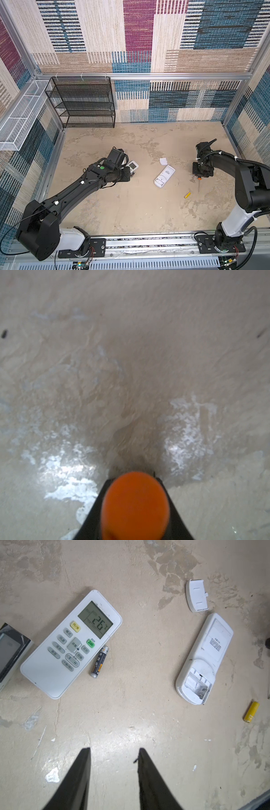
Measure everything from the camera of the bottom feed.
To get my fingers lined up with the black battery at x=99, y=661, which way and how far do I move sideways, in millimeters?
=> Something like 15 millimeters left.
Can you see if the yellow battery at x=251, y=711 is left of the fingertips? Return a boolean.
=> false
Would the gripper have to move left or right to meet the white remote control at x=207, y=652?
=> Should be right.
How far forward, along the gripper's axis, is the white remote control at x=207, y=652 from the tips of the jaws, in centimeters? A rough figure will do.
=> Looks like 17 centimeters.
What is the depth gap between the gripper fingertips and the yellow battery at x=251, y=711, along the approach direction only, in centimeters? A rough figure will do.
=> I'd say 16 centimeters.
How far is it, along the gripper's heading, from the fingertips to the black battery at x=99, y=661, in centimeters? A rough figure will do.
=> 12 centimeters forward.
